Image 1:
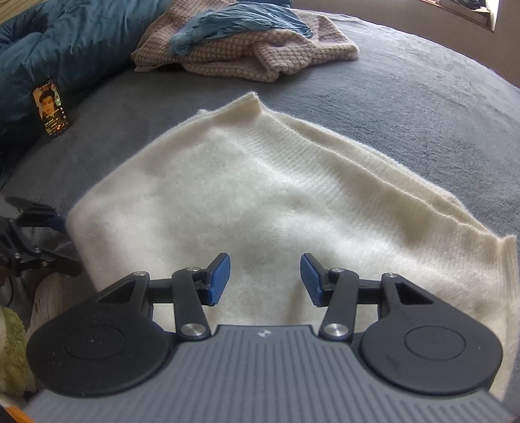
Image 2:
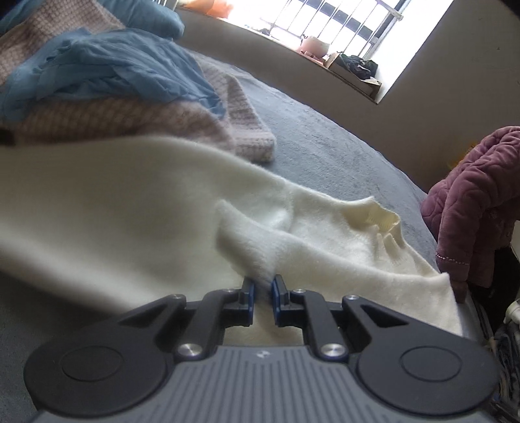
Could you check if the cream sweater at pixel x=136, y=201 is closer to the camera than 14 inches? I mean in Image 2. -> yes
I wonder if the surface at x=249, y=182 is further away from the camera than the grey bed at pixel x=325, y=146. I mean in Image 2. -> no
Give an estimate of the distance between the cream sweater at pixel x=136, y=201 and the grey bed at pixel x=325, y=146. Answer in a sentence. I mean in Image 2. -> Going straight from the cream sweater at pixel x=136, y=201 to the grey bed at pixel x=325, y=146 covers 18.3 inches.
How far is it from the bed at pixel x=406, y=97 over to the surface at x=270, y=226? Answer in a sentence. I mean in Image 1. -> A string stretched from the bed at pixel x=406, y=97 to the surface at x=270, y=226 would measure 11.9 inches.
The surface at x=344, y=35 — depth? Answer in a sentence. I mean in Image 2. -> The camera sees the surface at x=344, y=35 at a depth of 58.1 inches.
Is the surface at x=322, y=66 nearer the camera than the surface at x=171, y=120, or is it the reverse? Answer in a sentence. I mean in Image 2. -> Looking at the surface at x=322, y=66 and the surface at x=171, y=120, what sits nearer the lens is the surface at x=171, y=120.
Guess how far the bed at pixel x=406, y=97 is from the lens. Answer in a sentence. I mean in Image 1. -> The range from the camera to the bed at pixel x=406, y=97 is 11.7 inches.
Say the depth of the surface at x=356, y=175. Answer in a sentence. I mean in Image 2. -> The camera is separated from the surface at x=356, y=175 by 20.3 inches.
